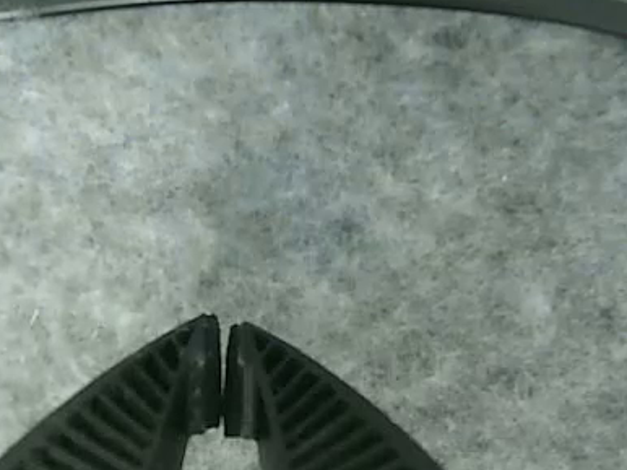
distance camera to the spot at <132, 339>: 134mm
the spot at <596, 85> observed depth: 131mm
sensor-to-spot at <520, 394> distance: 142mm
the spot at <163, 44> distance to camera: 122mm
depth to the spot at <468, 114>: 129mm
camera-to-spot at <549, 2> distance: 125mm
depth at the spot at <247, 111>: 126mm
